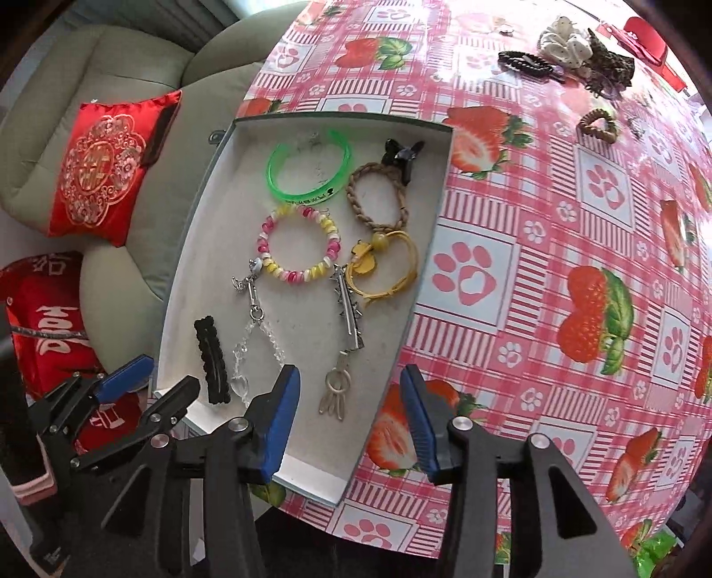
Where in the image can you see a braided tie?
[377, 196]

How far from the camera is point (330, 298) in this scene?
0.204 meters

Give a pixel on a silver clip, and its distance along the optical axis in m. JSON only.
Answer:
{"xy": [349, 314], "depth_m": 0.193}

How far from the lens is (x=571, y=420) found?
150 mm

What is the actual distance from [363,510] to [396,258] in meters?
0.215

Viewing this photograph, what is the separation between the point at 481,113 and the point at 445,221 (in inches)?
4.77

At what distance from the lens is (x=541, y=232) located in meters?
0.167

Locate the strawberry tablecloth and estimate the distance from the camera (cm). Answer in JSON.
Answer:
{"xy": [556, 249], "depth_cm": 16.3}

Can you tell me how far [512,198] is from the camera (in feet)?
0.570

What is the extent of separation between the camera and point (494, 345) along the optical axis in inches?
6.86

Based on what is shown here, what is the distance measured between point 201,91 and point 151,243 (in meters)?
0.362

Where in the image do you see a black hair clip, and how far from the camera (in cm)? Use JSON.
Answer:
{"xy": [212, 358], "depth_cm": 22.8}

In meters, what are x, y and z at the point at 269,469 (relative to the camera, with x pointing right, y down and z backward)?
(-0.022, 0.047, -0.065)

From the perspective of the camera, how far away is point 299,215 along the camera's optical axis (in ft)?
0.698

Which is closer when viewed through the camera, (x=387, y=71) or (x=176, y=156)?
(x=387, y=71)

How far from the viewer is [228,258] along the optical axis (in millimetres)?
234

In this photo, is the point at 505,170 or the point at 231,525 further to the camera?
the point at 505,170

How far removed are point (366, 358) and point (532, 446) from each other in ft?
0.459

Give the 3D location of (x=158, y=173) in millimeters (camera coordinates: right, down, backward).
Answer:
(-402, -274, -427)

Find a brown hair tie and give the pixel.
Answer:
(599, 125)

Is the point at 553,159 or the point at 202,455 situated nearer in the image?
the point at 202,455

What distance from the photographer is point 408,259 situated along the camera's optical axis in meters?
0.189

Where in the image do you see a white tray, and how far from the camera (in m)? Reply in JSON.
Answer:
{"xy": [214, 249], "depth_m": 0.240}
